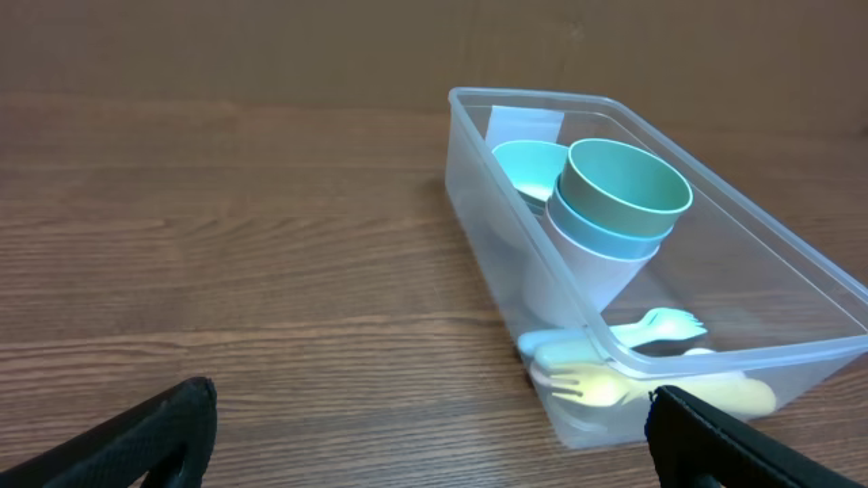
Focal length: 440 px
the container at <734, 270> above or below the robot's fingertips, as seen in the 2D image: above
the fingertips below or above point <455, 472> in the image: above
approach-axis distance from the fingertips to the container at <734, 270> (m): 0.212
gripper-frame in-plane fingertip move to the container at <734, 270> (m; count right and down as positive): (+0.222, +0.086)
